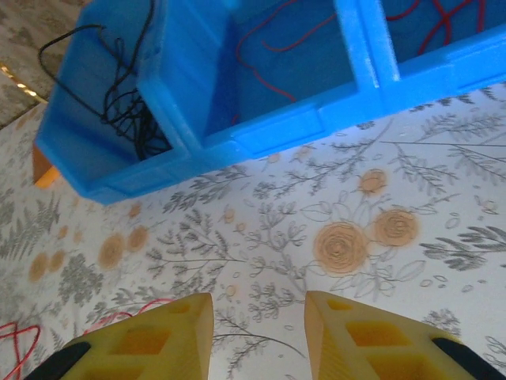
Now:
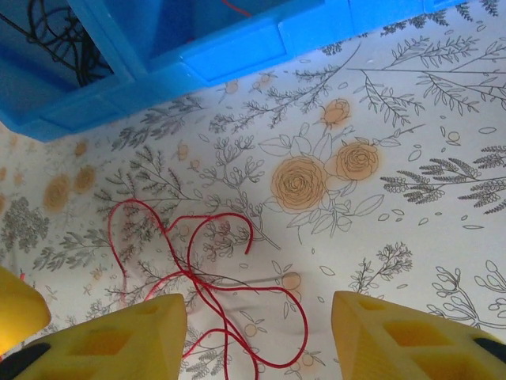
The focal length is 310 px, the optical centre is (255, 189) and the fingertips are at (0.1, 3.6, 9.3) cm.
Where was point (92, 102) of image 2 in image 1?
[152, 172]
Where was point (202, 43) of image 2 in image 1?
[250, 125]
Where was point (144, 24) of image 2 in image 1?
[199, 106]
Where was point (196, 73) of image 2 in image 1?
[244, 148]
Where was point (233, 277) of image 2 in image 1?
[279, 339]
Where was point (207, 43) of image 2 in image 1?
[255, 124]
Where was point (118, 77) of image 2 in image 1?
[176, 151]
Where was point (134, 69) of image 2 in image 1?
[190, 145]
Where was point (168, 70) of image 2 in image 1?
[220, 146]
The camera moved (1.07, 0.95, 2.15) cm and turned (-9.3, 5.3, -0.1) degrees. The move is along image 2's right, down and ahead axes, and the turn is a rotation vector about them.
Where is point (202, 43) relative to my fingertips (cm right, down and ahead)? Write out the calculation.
Same point in image 1: (250, 125)
Lens distortion: small
Corrected for the turn = (250, 125) rotated by (9.3, -5.3, 0.1) degrees = (220, 70)
Shift in y = 70 - 43 = 27 px
Pixels from centre = 70 - 189 = -119 px
Depth = (focal length * move down - pixels from centre * move ahead) / shift = (310 * 0.95 - (-119) * 2.15) / 27 = (294.5 - (-255.85)) / 27 = 550.35 / 27 = 20.4 cm
Right of the camera = (x - centre x) * depth / focal length = (202 - 255) * 20.4 / 310 = -3.5 cm
Down from the camera = (y - centre y) * depth / focal length = (43 - 189) * 20.4 / 310 = -9.6 cm
From the fingertips = (right, down, depth) - fingertips = (-3.5, -9.6, 20.4) - (0.1, 3.6, 9.3) = (-3.6, -13.2, 11.1) cm
Would closing now pinch that exact spot? no
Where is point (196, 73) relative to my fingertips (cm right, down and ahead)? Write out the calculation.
Same point in image 1: (244, 148)
Lens distortion: small
Corrected for the turn = (244, 148) rotated by (9.3, -5.3, 0.1) degrees = (214, 95)
Shift in y = 95 - 73 = 22 px
Pixels from centre = 95 - 189 = -94 px
Depth = (focal length * move down - pixels from centre * move ahead) / shift = (310 * 0.95 - (-94) * 2.15) / 22 = (294.5 - (-202.1)) / 22 = 496.6 / 22 = 22.6 cm
Right of the camera = (x - centre x) * depth / focal length = (196 - 255) * 22.6 / 310 = -4.3 cm
Down from the camera = (y - centre y) * depth / focal length = (73 - 189) * 22.6 / 310 = -8.5 cm
From the fingertips = (right, down, depth) - fingertips = (-4.3, -8.5, 22.6) - (0.1, 3.6, 9.3) = (-4.4, -12.1, 13.3) cm
Would closing now pinch that exact spot? no
